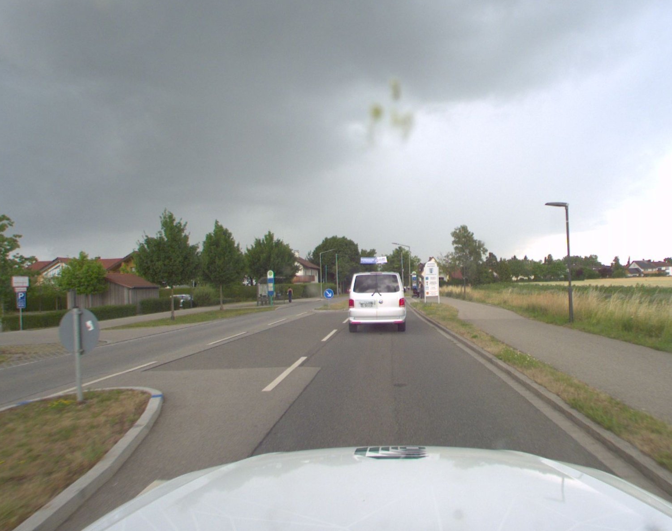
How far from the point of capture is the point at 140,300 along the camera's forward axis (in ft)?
116

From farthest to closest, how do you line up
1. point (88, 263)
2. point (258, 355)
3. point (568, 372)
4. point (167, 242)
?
point (88, 263) > point (167, 242) > point (258, 355) > point (568, 372)

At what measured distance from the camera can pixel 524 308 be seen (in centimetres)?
2078

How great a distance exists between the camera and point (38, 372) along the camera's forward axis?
366 inches

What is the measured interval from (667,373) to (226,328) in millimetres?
15072

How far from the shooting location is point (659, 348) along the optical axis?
8.55m

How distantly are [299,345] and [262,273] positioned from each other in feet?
107

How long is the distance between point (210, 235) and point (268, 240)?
10.9 m

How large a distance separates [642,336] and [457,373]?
20.7 ft

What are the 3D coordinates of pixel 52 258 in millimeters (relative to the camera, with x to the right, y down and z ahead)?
(-40615, -791, 68537)

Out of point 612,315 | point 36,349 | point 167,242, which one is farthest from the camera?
point 167,242

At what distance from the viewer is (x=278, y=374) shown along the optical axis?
7.51m

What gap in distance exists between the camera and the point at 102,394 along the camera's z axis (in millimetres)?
6175

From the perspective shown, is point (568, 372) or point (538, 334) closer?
point (568, 372)

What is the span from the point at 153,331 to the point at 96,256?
66.6 ft

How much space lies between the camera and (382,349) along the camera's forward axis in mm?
10181

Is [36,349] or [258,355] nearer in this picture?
[258,355]

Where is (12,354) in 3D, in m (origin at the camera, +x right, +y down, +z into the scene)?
(-9.72, 2.71, 14.36)

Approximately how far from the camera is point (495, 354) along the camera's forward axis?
8.31m

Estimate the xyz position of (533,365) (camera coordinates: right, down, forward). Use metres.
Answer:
(3.36, 1.67, 6.95)

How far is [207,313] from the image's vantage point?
110 ft

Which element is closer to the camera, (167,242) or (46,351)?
(46,351)

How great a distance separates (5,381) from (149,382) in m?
3.20
